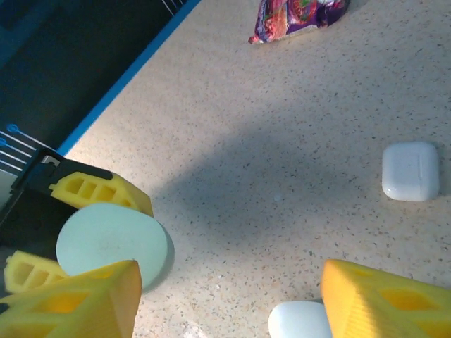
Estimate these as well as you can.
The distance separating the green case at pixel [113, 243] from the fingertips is 2.9 in.
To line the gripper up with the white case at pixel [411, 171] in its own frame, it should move 6.5 in right and 1.5 in down.
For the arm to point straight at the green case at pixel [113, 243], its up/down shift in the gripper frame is 0.8 in down.
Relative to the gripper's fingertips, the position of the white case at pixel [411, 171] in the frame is higher.
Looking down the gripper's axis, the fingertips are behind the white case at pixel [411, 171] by 6.1 in.
